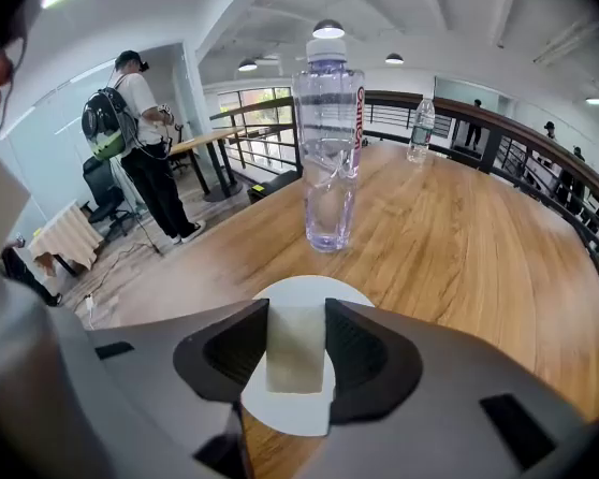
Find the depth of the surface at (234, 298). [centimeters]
That's 18.8 cm.
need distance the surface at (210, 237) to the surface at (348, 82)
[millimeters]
285 mm or so.
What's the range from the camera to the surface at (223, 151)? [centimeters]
The surface at (223, 151) sits about 173.5 cm away.
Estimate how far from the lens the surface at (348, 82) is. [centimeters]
Estimated at 8.6 cm.
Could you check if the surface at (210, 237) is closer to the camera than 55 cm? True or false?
true
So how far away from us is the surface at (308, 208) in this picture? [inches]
Estimated at 7.6 in.
